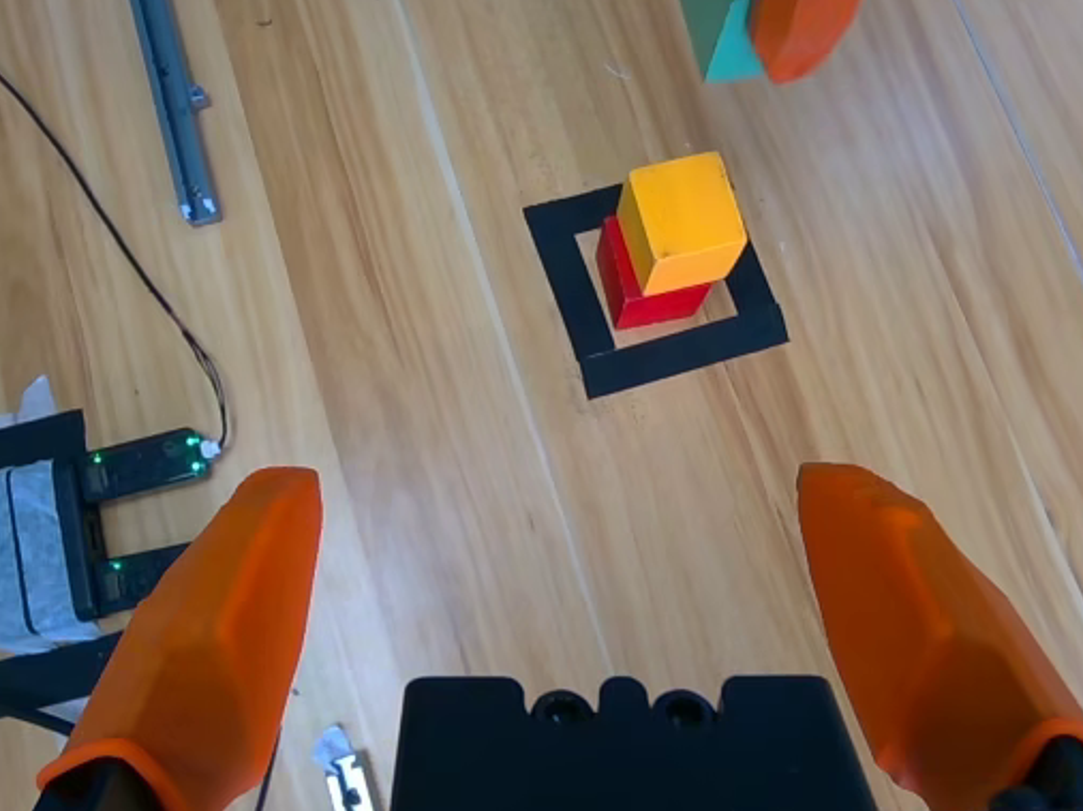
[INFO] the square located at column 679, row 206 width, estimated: 4.5 centimeters
